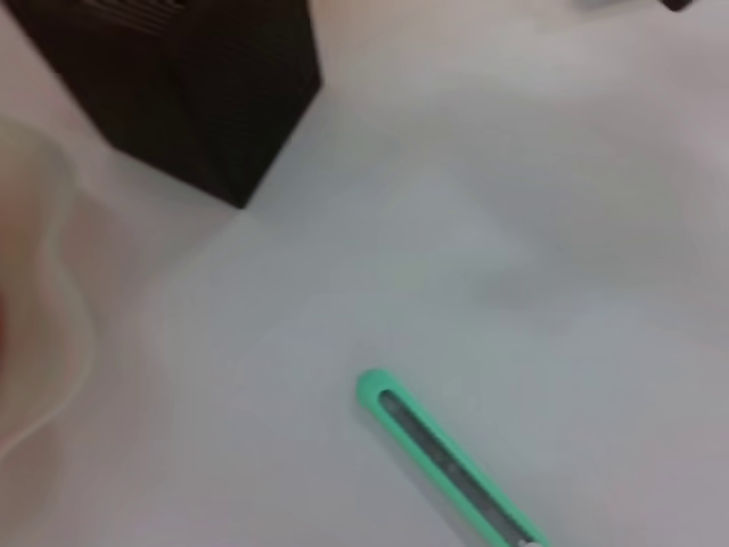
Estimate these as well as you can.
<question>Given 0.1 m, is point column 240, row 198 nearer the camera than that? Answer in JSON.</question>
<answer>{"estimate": false}</answer>
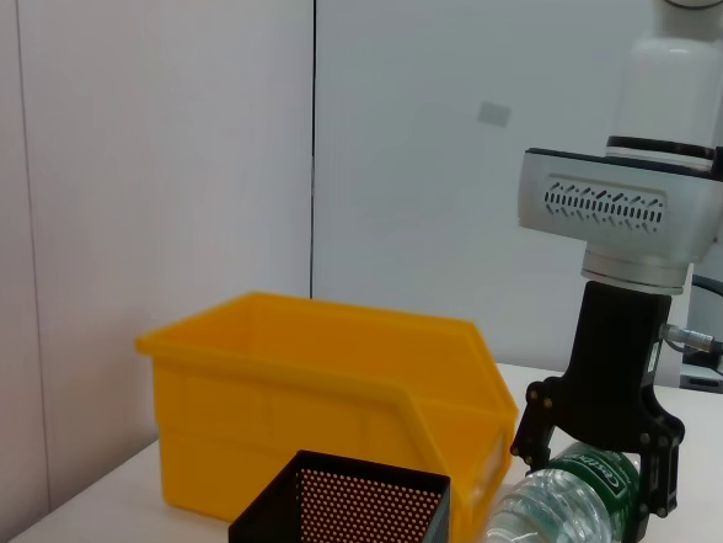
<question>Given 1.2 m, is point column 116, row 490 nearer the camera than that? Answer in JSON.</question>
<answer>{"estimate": true}</answer>
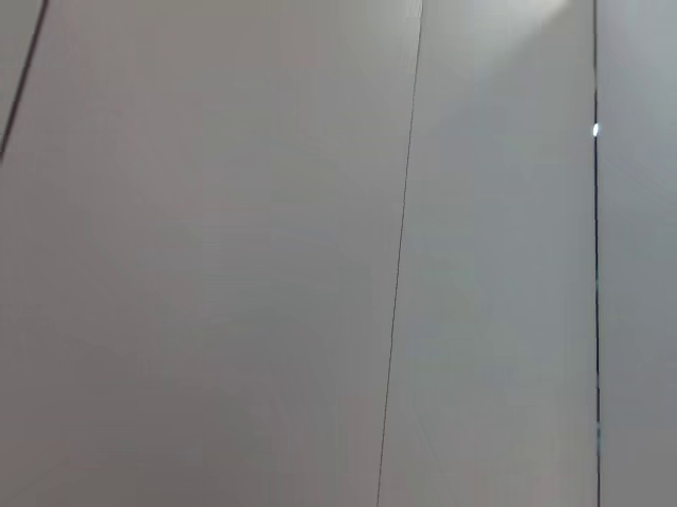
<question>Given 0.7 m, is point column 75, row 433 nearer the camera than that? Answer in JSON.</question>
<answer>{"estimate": true}</answer>
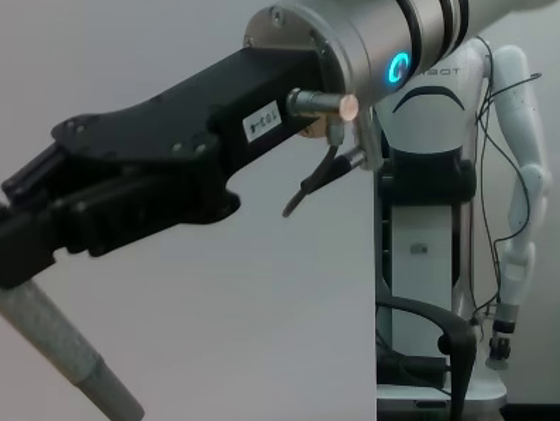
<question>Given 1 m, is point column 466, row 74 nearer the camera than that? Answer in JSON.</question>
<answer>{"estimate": false}</answer>
